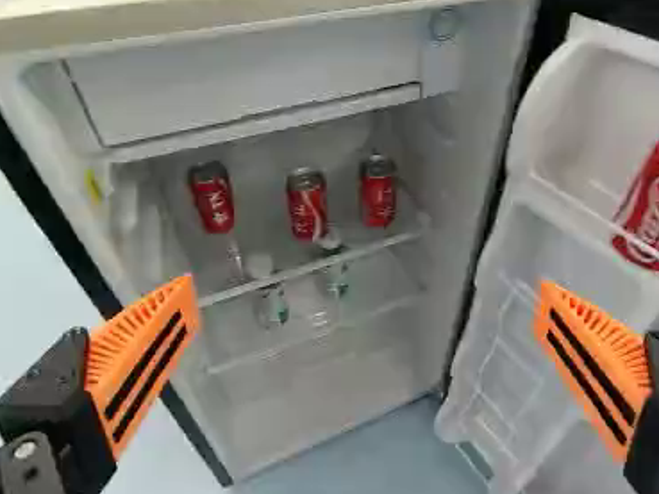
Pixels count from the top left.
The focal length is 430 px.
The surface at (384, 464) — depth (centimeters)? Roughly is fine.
80cm
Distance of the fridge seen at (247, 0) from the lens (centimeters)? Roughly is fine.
28cm
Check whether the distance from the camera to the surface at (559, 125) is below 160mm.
No
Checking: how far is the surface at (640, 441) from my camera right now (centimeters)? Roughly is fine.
11cm
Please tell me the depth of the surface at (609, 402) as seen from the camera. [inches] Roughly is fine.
5in
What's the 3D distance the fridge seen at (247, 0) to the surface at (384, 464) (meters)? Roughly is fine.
0.78m
